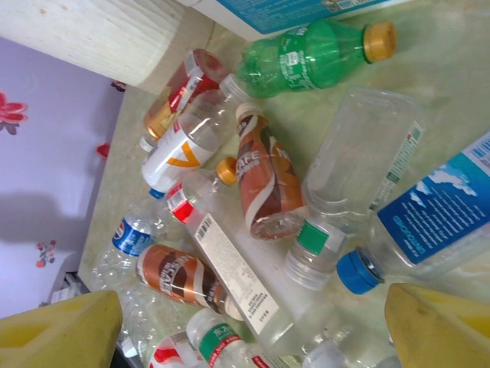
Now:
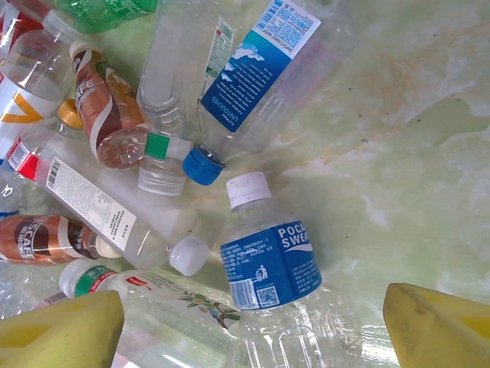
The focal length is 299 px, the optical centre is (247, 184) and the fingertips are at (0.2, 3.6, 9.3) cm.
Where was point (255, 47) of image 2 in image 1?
[465, 176]
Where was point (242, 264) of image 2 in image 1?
out of view
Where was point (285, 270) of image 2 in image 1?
out of view
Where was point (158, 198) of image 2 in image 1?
[301, 290]
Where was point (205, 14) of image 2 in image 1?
[398, 117]
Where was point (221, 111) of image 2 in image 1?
[404, 236]
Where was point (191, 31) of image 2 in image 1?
[377, 132]
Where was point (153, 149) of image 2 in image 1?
[308, 241]
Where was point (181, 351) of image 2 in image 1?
out of view
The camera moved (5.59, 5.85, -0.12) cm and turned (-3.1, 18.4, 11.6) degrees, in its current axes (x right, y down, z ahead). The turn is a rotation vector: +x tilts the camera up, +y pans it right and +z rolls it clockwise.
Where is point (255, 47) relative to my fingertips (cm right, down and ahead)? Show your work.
Same point in image 1: (465, 176)
Lens distortion: small
With the camera's turn undone = (465, 176) rotated by (3.1, -18.4, -11.6) degrees = (337, 134)
Parallax in y = 134 − 47 = 87 px
Pixels from centre = 134 − 184 = -50 px
Depth = (focal length × move down − pixels from centre × move ahead) / parallax = (299 × 5.85 − (-50) × (-0.12)) / 87 = (1749.15 − 6) / 87 = 1743.15 / 87 = 20.0 cm
Right of the camera = (x − centre x) × depth / focal length = (255 − 247) × 20.0 / 299 = 0.5 cm
Down from the camera = (y − centre y) × depth / focal length = (47 − 184) × 20.0 / 299 = -9.2 cm
Offset = (right, down, depth) − fingertips = (0.5, -9.2, 20.0) − (0.2, 3.6, 9.3) = (0.3, -12.8, 10.7) cm
Is that point where the fingertips would close? no
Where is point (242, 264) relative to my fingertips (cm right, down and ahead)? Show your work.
Same point in image 1: out of view, so can't triangulate
Estimated depth ≈ 19.0 cm
Right of the camera = (x − centre x) × depth / focal length = (242 − 247) × 19.0 / 299 = -0.3 cm
Down from the camera = (y − centre y) × depth / focal length = (264 − 184) × 19.0 / 299 = 5.1 cm
Offset = (right, down, depth) − fingertips = (-0.3, 5.1, 19.0) − (0.2, 3.6, 9.3) = (-0.5, 1.5, 9.7) cm
Is that point where the fingertips would close? no
